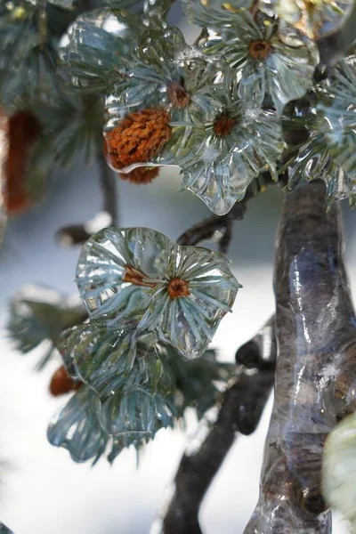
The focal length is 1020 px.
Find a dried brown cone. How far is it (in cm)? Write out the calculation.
Location: (20, 159)
Opposite edges: (13, 214), (25, 111)
Size in pixels = √((25 − 13)² + (214 − 111)²) = 104 px
Physical size ≈ 4.6 cm
Depth = focal length × physical size ÷ size in pixels = 1020 × 4.6 ÷ 104 = 45.1 cm
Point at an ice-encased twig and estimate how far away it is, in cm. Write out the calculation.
Location: (219, 435)
Opposite edges: (165, 533), (272, 321)
Size in pixels = √((272 − 165)² + (533 − 321)²) = 237 px
Physical size ≈ 9.8 cm
Depth = focal length × physical size ÷ size in pixels = 1020 × 9.8 ÷ 237 = 42.2 cm
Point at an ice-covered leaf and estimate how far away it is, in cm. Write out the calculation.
Location: (155, 287)
Opposite edges: (78, 262), (230, 310)
Size in pixels = √((230 − 78)² + (310 − 262)²) = 159 px
Physical size ≈ 5.0 cm
Depth = focal length × physical size ÷ size in pixels = 1020 × 5.0 ÷ 159 = 32.1 cm
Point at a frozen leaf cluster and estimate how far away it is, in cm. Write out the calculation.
Location: (141, 340)
Opposite edges: (98, 456), (174, 244)
Size in pixels = √((174 − 98)² + (456 − 244)²) = 225 px
Physical size ≈ 7.4 cm
Depth = focal length × physical size ÷ size in pixels = 1020 × 7.4 ÷ 225 = 33.5 cm
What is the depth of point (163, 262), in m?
0.32
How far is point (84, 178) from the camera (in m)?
0.62
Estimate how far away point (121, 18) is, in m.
0.34
